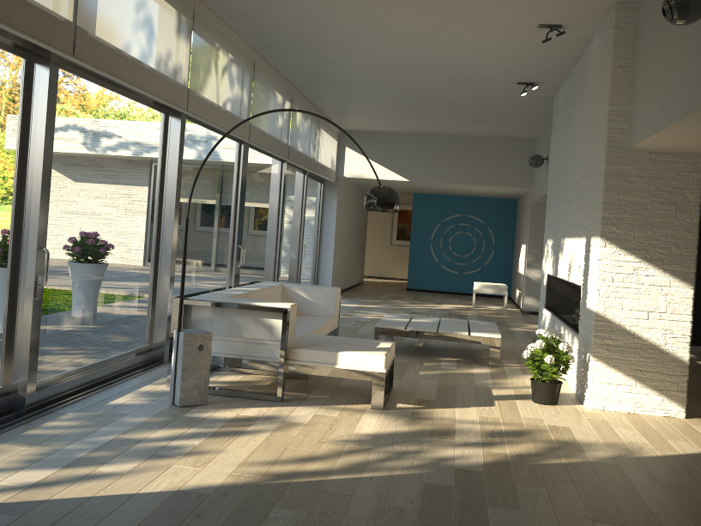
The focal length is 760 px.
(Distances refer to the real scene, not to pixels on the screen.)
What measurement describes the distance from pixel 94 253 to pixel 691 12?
12.8 feet

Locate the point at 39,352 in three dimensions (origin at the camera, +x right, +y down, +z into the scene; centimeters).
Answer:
(-188, 54, 461)

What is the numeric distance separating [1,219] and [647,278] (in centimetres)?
441

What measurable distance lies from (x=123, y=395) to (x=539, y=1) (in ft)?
13.7

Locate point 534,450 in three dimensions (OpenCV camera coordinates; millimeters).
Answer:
(1068, 1086, 4495)

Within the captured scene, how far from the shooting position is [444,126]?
12.5 m

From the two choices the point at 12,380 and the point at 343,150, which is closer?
the point at 12,380

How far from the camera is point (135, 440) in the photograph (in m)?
4.08

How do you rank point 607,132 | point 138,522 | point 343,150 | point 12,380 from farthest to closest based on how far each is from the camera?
point 343,150
point 607,132
point 12,380
point 138,522

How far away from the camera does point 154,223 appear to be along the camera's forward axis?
6155 millimetres

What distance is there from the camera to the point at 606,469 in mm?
4204

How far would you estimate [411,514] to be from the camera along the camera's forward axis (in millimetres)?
3310

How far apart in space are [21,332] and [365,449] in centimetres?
210

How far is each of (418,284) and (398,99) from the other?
7368 millimetres

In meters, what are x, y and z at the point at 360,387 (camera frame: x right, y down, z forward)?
(0.08, 0.96, 5.94)

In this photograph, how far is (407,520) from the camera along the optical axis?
324cm

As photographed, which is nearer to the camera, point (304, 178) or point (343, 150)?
point (304, 178)

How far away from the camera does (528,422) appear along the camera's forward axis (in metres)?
5.18

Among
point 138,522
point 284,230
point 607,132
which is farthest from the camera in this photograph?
point 284,230

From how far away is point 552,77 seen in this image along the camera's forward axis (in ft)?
27.3

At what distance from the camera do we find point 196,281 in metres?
7.01

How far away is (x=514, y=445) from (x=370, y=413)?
3.30ft

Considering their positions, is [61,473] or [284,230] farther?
[284,230]
